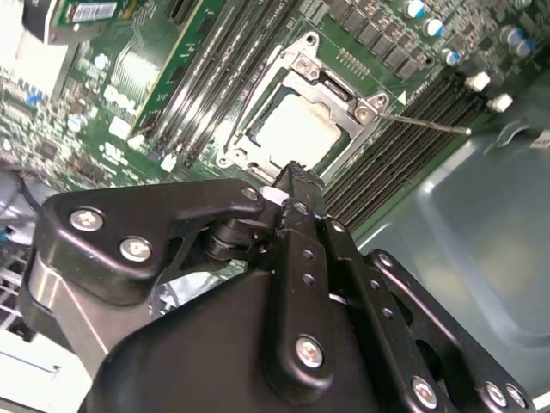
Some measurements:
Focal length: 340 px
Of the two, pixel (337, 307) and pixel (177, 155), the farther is pixel (177, 155).
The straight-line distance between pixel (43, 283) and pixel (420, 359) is eight centimetres.
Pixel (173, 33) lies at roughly nineteen centimetres from the camera.
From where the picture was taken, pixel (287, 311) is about seven centimetres away.
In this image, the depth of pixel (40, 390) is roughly twenty-five centimetres.
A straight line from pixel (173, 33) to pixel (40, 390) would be twenty-six centimetres long.
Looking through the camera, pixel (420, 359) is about seven centimetres away.
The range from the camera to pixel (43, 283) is seven centimetres.
